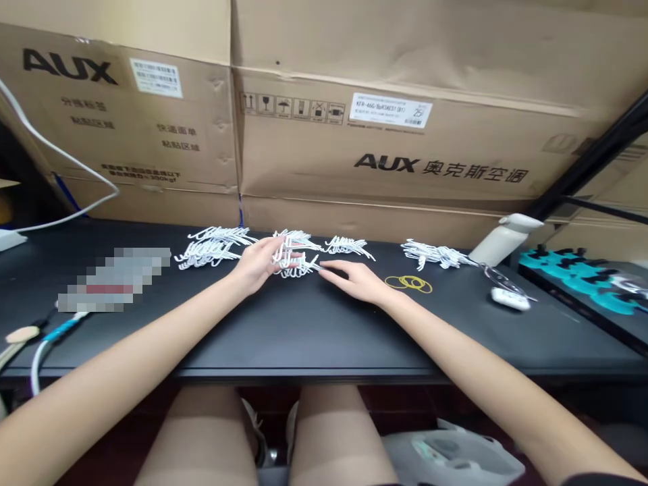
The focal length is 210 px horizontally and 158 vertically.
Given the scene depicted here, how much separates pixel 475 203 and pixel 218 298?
62.9 centimetres

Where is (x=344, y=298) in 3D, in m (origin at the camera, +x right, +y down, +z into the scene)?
(0.034, 0.122, 0.353)

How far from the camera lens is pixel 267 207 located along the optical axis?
513 mm

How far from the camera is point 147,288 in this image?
368 mm

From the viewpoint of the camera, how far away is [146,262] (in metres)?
0.366

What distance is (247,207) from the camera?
510mm

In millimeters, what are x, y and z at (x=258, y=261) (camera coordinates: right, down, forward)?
(-94, 35, 301)

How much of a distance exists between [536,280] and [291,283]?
0.637 meters

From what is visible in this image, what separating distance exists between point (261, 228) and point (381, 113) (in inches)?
15.83

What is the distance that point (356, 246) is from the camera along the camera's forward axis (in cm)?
52.1

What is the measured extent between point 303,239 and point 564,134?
1.936 ft

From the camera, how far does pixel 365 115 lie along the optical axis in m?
0.384

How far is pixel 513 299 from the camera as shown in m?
0.411

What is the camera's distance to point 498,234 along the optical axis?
0.518 metres

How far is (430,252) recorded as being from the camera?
53.2 cm

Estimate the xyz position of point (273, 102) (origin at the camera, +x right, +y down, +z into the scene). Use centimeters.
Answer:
(-8.7, -32.1, 36.7)

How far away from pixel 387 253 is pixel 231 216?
0.404 metres

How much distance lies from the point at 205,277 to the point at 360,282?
0.991ft
